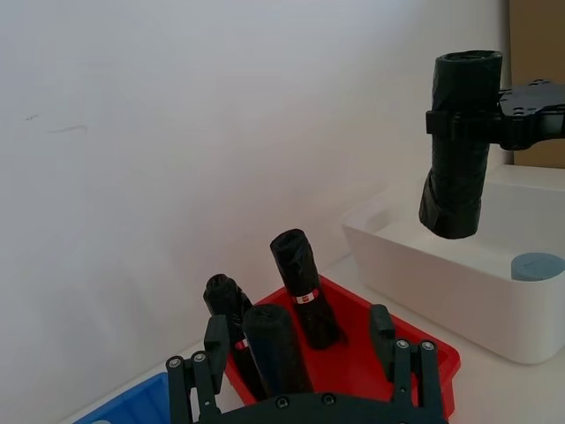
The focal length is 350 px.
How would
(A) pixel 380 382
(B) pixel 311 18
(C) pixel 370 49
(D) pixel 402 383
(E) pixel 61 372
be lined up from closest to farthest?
(D) pixel 402 383, (A) pixel 380 382, (E) pixel 61 372, (B) pixel 311 18, (C) pixel 370 49

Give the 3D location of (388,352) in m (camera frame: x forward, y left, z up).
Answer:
(0.156, -0.047, -0.066)

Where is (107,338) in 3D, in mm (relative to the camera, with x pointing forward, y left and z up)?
(466, 239, -178)

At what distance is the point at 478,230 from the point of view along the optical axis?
1.760 feet

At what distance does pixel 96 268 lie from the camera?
447 millimetres

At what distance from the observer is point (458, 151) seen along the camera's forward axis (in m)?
0.279

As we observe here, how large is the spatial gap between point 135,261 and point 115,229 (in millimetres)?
52

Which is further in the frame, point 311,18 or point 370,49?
point 370,49

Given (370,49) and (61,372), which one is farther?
(370,49)

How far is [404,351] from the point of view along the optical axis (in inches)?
5.98

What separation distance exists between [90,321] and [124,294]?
0.051m

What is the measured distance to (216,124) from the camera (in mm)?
495

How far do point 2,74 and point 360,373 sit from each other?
1.698ft

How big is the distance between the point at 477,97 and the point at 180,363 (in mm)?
268

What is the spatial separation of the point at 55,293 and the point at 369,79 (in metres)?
0.576

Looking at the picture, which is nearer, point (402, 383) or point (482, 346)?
point (402, 383)

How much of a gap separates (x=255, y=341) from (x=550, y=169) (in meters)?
0.792

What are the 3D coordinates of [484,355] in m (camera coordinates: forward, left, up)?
(0.379, -0.220, -0.163)

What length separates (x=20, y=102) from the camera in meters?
0.385

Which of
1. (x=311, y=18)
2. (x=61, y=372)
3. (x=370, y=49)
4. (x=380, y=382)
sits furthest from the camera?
(x=370, y=49)

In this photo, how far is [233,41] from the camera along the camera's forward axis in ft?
1.599

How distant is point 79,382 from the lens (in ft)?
1.499

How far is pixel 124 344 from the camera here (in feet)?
1.571
